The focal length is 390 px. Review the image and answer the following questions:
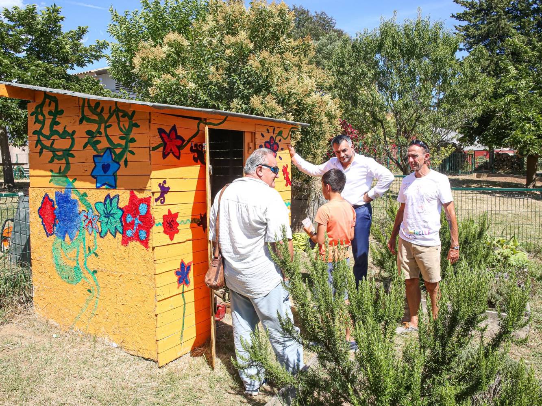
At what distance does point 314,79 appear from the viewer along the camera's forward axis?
9566 millimetres

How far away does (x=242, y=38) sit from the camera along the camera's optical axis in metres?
8.75

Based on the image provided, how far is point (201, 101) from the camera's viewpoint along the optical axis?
346 inches

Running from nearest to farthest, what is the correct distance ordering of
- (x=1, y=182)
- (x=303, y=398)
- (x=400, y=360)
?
(x=400, y=360), (x=303, y=398), (x=1, y=182)

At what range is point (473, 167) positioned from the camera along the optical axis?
28744mm

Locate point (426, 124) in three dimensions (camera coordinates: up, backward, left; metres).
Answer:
(2.69, -13.33, -5.35)

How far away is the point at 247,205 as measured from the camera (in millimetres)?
3133

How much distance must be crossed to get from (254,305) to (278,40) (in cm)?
842

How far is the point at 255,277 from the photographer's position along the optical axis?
318cm

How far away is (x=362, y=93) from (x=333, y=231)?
11.4m

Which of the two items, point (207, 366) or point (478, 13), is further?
point (478, 13)

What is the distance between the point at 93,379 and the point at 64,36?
59.7 ft

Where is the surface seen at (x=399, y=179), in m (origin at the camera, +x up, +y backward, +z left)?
(0.92, -15.37, -5.08)

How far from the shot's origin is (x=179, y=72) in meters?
8.96

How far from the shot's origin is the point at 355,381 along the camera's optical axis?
249 centimetres

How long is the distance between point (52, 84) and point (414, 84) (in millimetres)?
13696

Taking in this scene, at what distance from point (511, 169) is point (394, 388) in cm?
3277

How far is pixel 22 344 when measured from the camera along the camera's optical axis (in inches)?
168

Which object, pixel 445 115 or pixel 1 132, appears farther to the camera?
pixel 1 132

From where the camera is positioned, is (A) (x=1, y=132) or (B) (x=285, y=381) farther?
(A) (x=1, y=132)

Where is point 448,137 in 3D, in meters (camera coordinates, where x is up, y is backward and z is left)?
(3.60, -21.13, -9.68)

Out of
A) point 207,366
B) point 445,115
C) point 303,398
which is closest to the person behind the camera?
point 303,398

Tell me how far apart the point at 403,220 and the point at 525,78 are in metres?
19.2
